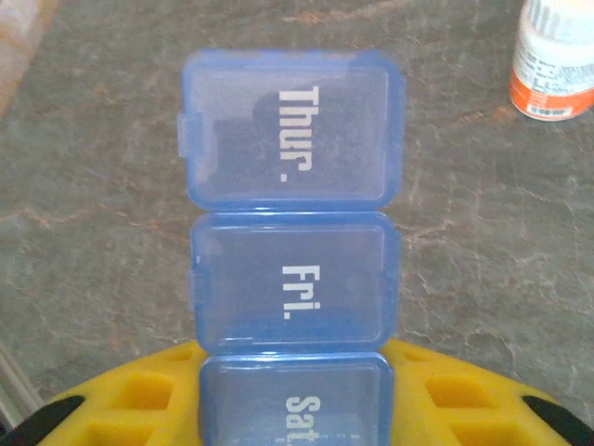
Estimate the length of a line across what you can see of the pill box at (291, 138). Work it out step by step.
Real span ≈ 2.7 cm
Opposite edges: (291, 51), (291, 210)
Span in the image = 210 − 51 = 159 px
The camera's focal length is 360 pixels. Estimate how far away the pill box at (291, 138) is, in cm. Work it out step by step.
Distance from the camera = focal length × real span ÷ span in the image = 360 × 2.7 ÷ 159 = 6.1 cm
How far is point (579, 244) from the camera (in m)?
0.178
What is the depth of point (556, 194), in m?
0.187
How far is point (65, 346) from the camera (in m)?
0.320
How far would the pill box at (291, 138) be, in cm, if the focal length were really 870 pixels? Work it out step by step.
Distance from the camera = focal length × real span ÷ span in the image = 870 × 2.7 ÷ 159 = 14.8 cm
